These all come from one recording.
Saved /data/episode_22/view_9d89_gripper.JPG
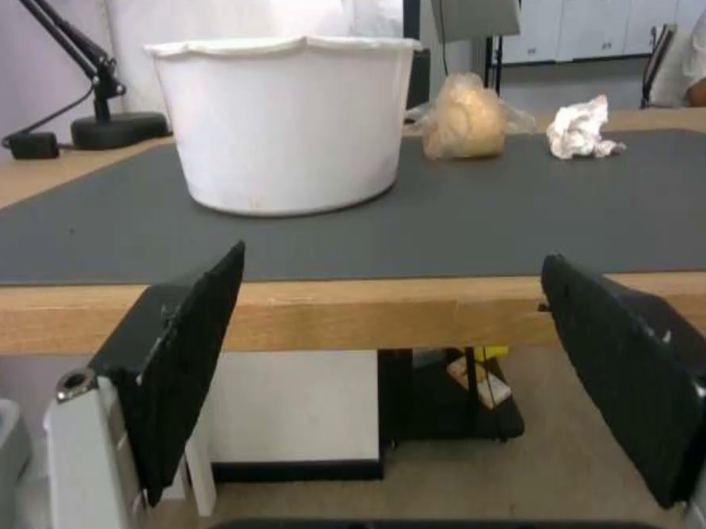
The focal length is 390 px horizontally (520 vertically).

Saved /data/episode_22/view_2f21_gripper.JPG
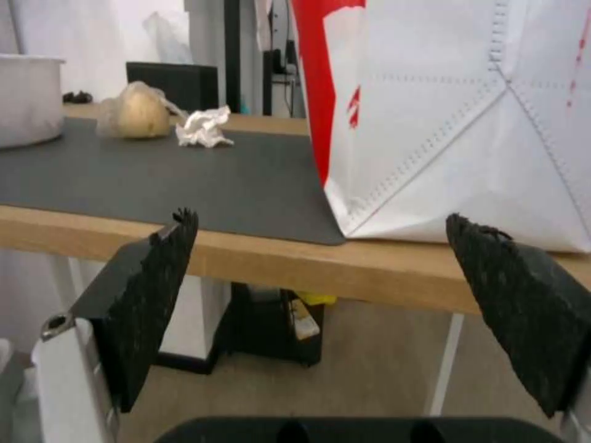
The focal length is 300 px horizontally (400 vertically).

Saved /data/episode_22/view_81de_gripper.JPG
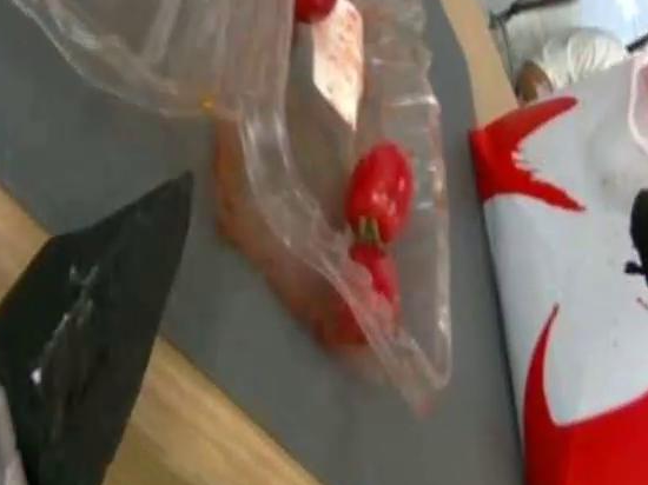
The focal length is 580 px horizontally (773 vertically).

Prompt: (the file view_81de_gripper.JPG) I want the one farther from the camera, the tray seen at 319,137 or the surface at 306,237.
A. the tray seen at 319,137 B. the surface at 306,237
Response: A. the tray seen at 319,137

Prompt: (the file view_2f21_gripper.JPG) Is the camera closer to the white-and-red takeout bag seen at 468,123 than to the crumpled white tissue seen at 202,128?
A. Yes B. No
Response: A. Yes

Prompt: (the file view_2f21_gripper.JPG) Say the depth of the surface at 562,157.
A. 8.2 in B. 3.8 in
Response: A. 8.2 in

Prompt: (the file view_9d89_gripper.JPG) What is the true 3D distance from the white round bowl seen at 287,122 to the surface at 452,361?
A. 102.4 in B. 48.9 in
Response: B. 48.9 in

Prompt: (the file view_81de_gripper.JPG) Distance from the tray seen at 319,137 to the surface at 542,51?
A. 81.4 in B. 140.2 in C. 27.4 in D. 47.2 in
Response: A. 81.4 in

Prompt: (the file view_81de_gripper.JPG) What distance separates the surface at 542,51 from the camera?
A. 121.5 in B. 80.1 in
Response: B. 80.1 in

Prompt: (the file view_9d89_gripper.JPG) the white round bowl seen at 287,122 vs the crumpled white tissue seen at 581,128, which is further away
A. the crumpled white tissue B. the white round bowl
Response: A. the crumpled white tissue

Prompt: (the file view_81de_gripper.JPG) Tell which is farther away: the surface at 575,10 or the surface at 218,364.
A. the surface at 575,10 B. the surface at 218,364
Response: A. the surface at 575,10

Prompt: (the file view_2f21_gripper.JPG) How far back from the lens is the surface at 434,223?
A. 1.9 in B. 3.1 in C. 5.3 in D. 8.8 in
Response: D. 8.8 in

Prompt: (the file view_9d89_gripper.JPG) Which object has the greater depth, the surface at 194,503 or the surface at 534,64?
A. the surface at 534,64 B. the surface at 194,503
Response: A. the surface at 534,64

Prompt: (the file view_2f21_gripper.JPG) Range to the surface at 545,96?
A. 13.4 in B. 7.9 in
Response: B. 7.9 in

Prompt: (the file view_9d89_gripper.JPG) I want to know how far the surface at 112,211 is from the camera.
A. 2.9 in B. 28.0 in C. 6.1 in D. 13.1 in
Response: D. 13.1 in

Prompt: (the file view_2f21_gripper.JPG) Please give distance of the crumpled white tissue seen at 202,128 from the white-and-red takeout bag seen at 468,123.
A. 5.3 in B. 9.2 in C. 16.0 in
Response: C. 16.0 in

